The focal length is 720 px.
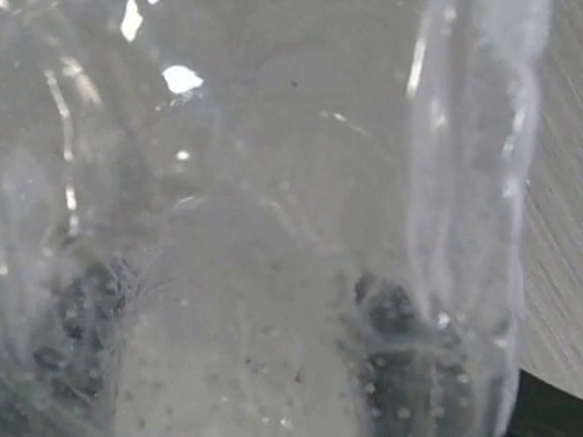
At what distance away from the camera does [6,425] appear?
0.08m

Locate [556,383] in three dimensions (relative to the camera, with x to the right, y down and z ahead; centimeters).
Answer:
(14.6, 9.1, 40.7)

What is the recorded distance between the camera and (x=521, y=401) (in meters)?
0.08

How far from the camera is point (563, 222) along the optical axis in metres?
0.41

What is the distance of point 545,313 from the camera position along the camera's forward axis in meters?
0.41

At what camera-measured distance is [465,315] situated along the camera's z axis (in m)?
0.39

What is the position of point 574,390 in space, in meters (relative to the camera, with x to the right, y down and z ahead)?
(0.158, 0.096, 0.412)

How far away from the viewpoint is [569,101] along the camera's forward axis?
416mm

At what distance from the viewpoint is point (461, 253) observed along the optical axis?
1.295 ft

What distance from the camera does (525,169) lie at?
402 mm

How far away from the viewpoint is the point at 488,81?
1.337ft

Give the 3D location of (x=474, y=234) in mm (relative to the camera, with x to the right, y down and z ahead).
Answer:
(99, 9, 396)
